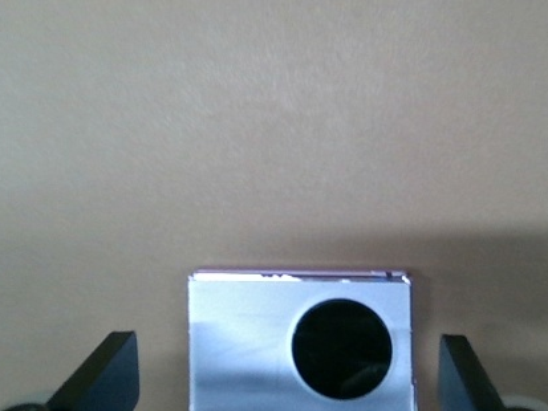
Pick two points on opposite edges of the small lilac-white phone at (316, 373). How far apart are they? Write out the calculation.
Real size ~ 7.1 cm
Edge pixels: (190, 373), (411, 373)
Size in pixels = 411 - 190 = 221 px
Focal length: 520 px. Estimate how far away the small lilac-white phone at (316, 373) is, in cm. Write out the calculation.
Depth = focal length * real size / size in pixels = 520 * 7.1 / 221 = 16.7 cm
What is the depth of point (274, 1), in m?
0.18
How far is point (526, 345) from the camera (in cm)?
17.0
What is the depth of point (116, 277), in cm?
19.0
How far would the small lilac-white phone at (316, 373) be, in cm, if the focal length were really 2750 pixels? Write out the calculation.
Depth = focal length * real size / size in pixels = 2750 * 7.1 / 221 = 88.3 cm
